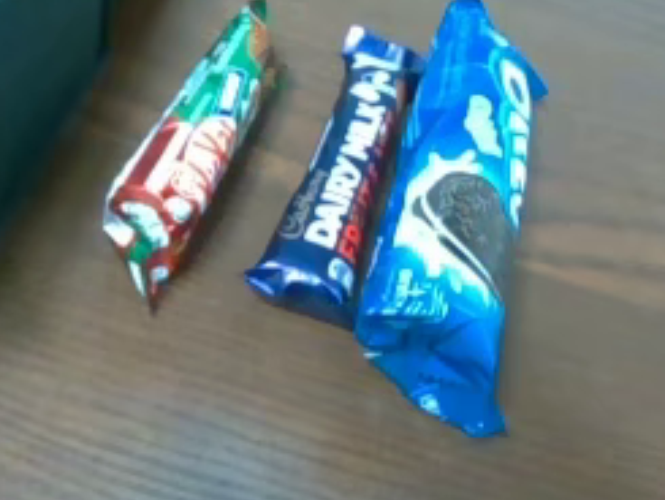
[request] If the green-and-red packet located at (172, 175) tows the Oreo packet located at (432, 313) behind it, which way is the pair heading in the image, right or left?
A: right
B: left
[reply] B
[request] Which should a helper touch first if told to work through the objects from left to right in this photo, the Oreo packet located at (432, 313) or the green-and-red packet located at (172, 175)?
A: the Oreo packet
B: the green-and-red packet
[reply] B
